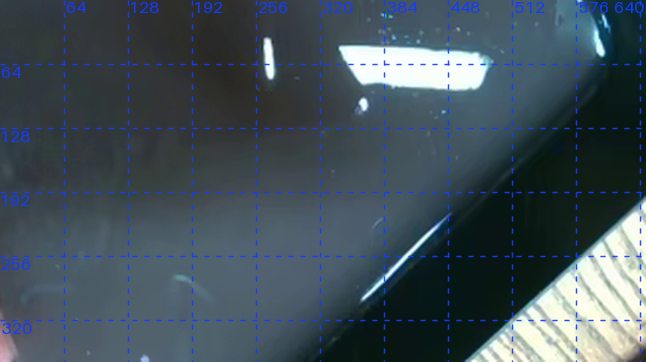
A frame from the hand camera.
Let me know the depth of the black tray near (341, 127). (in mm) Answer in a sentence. The picture puts the black tray near (341, 127) at a depth of 163 millimetres.
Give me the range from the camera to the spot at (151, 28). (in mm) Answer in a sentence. The spot at (151, 28) is at a depth of 145 millimetres.
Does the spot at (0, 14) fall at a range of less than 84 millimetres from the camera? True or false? False
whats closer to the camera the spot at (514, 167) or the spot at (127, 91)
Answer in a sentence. Between the spot at (127, 91) and the spot at (514, 167), the nearer to the camera turns out to be the spot at (127, 91).
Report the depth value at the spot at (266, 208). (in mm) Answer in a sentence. Seen from the camera, the spot at (266, 208) lies at a depth of 166 millimetres.
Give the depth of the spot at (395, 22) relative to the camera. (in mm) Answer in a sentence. The camera sees the spot at (395, 22) at a depth of 156 millimetres.
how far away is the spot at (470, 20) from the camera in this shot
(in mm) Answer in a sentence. Relative to the camera, the spot at (470, 20) sits at a depth of 159 millimetres.
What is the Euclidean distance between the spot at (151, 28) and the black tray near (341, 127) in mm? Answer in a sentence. The straight-line distance between the spot at (151, 28) and the black tray near (341, 127) is 49 millimetres.
